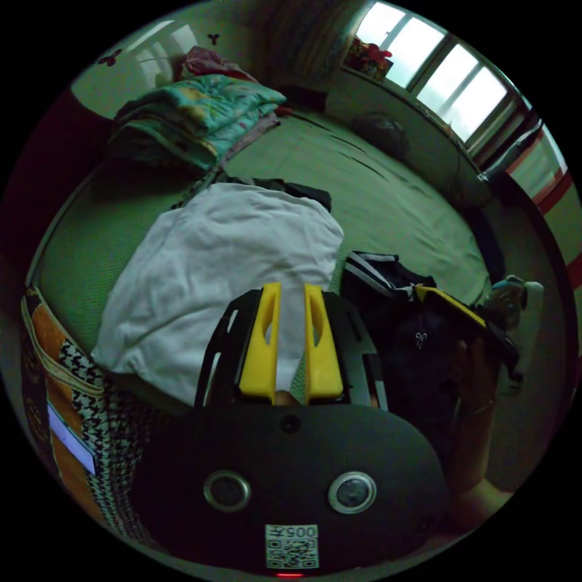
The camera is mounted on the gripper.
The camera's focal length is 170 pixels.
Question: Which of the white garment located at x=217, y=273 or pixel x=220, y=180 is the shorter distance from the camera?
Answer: the white garment located at x=217, y=273

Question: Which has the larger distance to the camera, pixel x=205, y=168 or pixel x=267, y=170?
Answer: pixel x=267, y=170

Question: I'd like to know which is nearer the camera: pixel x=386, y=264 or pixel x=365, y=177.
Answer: pixel x=386, y=264

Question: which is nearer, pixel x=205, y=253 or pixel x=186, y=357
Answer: pixel x=186, y=357

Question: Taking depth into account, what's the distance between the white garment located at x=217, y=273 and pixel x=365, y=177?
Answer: roughly 0.792 m

